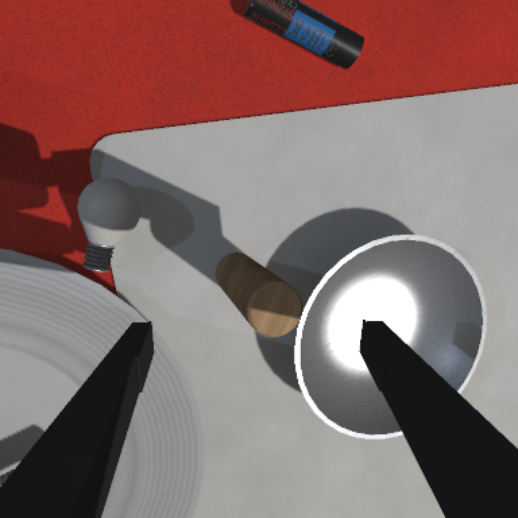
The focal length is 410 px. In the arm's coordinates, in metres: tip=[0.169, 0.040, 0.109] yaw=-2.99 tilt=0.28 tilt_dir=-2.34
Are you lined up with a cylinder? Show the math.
Cylinder: pixel (259, 294)
Going straight down, the gripper lands at: (217, 285)
Offset right in the image ≈ 0.003 m
Offset up in the image ≈ 0.016 m, ignoring height (the point only appears below the landing spot because of the viewpoint)
Image right, in the arm's axes = (cos(yaw), sin(yaw)) = (cos(-2.99), sin(-2.99)) = (-0.989, -0.151)
Image up, in the arm's axes = (-sin(yaw), cos(yaw)) = (0.151, -0.989)
Move = offset right × image right + offset up × image up = 0.003 × (-0.989, -0.151) + 0.016 × (0.151, -0.989) = (-0.001, -0.016) m
New position = tip + move = (0.169, 0.040) + (-0.001, -0.016) = (0.168, 0.024) m
Distance to move = √((-0.001)² + (-0.016)²) = 0.016 m
Lined up (within 0.02 m)? 0.016 < 0.02, so yes
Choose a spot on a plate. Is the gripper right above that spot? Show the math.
Plate: pixel (16, 371)
Going straight down, the gripper lands at: (217, 285)
Offset right in the image ≈ -0.113 m
Offset up in the image ≈ -0.039 m
Image right, in the arm's axes = (cos(yaw), sin(yaw)) = (cos(-2.99), sin(-2.99)) = (-0.989, -0.151)
Image up, in the arm's axes = (-sin(yaw), cos(yaw)) = (0.151, -0.989)
Move = offset right × image right + offset up × image up = -0.113 × (-0.989, -0.151) + (-0.039) × (0.151, -0.989) = (0.106, 0.056) m
New position = tip + move = (0.169, 0.040) + (0.106, 0.056) = (0.275, 0.096) m
Distance to move = √(0.106² + 0.056²) = 0.120 m
Lined up (within 0.02 m)? 0.120 ≥ 0.02, so no
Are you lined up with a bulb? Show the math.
Bulb: pixel (107, 219)
Going straight down, the gripper lands at: (217, 285)
Offset right in the image ≈ -0.059 m
Offset up in the image ≈ 0.044 m
Image right, in the arm's axes = (cos(yaw), sin(yaw)) = (cos(-2.99), sin(-2.99)) = (-0.989, -0.151)
Image up, in the arm's axes = (-sin(yaw), cos(yaw)) = (0.151, -0.989)
Move = offset right × image right + offset up × image up = -0.059 × (-0.989, -0.151) + 0.044 × (0.151, -0.989) = (0.065, -0.035) m
New position = tip + move = (0.169, 0.040) + (0.065, -0.035) = (0.234, 0.005) m
Distance to move = √(0.065² + (-0.035)²) = 0.074 m
Lined up (within 0.02 m)? 0.074 ≥ 0.02, so no
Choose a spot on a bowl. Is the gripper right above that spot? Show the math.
Bowl: pixel (409, 304)
Going straight down, the gripper lands at: (217, 285)
Offset right in the image ≈ 0.129 m
Offset up in the image ≈ -0.020 m
Image right, in the arm's axes = (cos(yaw), sin(yaw)) = (cos(-2.99), sin(-2.99)) = (-0.989, -0.151)
Image up, in the arm's axes = (-sin(yaw), cos(yaw)) = (0.151, -0.989)
Move = offset right × image right + offset up × image up = 0.129 × (-0.989, -0.151) + (-0.020) × (0.151, -0.989) = (-0.131, 0.000) m
New position = tip + move = (0.169, 0.040) + (-0.131, 0.000) = (0.038, 0.040) m
Distance to move = √((-0.131)² + 0.000²) = 0.131 m
Lined up (within 0.02 m)? 0.131 ≥ 0.02, so no
